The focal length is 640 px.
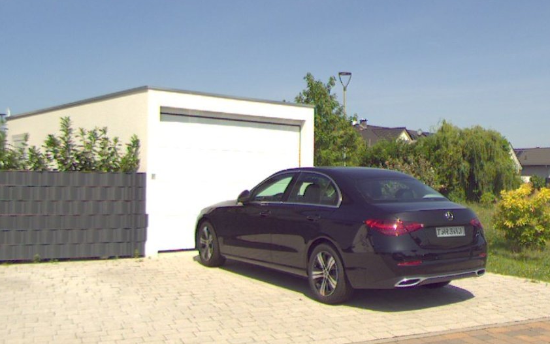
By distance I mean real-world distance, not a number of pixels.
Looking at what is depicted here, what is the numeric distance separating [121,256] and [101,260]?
41 centimetres

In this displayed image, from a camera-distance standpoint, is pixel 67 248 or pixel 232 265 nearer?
pixel 232 265

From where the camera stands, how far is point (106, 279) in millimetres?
8130

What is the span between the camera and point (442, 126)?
171 ft

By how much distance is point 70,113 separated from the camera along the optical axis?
12.6 meters

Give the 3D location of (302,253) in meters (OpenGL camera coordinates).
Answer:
(0.32, -0.88, -7.29)

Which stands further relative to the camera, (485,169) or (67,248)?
(485,169)

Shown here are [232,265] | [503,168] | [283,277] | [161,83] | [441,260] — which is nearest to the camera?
[441,260]

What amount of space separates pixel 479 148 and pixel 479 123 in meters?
3.52

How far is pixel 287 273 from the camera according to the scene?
8471 mm

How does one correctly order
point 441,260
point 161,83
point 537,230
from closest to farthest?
point 441,260 → point 161,83 → point 537,230

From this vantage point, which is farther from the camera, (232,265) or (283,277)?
(232,265)

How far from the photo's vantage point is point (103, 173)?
10154 millimetres

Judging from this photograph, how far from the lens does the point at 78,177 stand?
10080mm

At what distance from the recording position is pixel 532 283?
7.62 m

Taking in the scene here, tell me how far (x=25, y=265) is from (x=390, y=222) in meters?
5.30

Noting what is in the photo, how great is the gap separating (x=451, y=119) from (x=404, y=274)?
4856cm

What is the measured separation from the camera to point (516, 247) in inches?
435

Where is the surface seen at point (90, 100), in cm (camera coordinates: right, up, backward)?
(-312, 120, -1193)

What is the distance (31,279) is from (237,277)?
2.38m

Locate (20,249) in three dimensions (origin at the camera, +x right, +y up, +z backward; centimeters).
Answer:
(-348, -105, -982)

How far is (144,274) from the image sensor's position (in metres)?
8.36

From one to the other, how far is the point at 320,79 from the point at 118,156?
9.50 m
